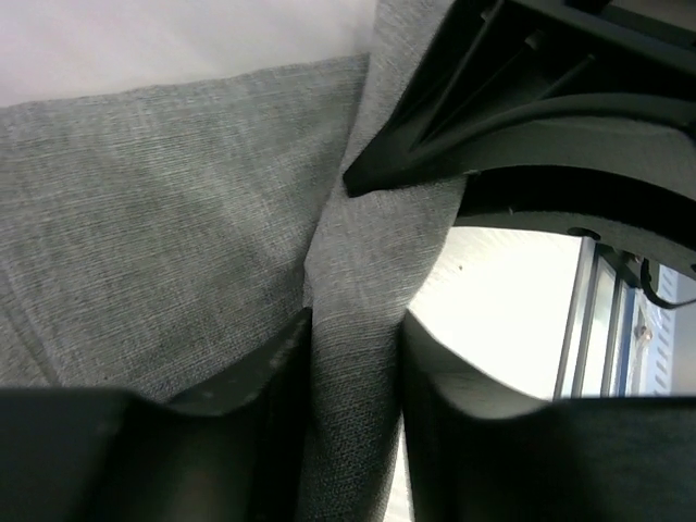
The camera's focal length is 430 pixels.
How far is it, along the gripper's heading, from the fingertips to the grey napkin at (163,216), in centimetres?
Close to 1.5 centimetres.
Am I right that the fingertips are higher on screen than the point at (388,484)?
Yes.
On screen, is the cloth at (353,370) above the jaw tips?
No.
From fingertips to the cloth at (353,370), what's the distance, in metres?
About 0.029 metres straight-line.
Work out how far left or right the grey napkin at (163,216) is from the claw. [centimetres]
5.8 centimetres to the left, approximately.
